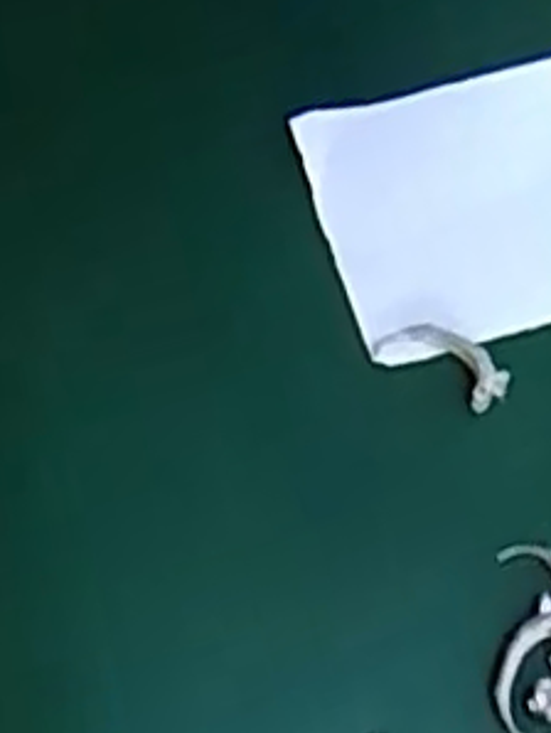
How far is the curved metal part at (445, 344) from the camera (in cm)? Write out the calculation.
Edge pixels: (385, 335), (504, 397)
Real size ≈ 2.4 cm
Size in the image = √((504 − 385)² + (397 − 335)²) = 134 px
Focal length ≈ 1450 px
Distance from the camera = focal length × real size ÷ size in the image = 1450 × 2.4 ÷ 134 = 26.0 cm
